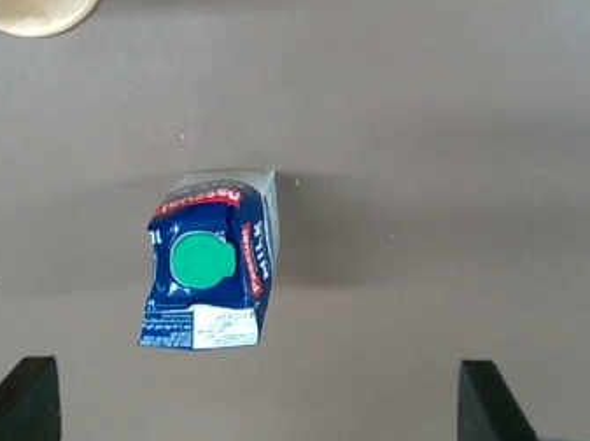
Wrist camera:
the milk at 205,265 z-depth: 0.383 m
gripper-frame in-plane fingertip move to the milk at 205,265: Left by 0.044 m; down by 0.025 m
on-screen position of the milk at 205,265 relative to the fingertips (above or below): Above
